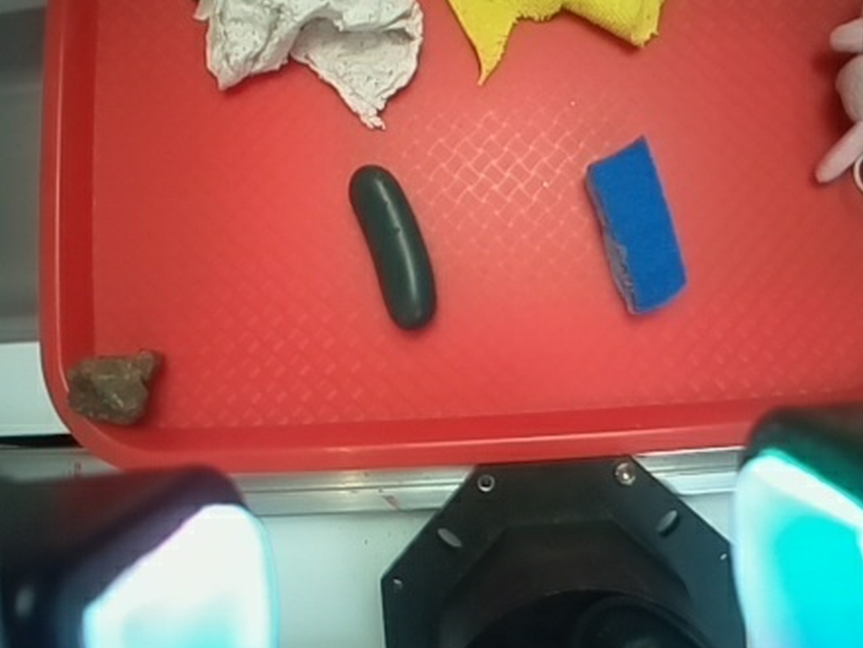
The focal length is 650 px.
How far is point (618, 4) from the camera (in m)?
0.297
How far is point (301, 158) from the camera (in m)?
0.303
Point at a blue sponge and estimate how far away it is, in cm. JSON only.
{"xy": [636, 220], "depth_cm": 28.3}
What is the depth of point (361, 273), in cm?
29.9
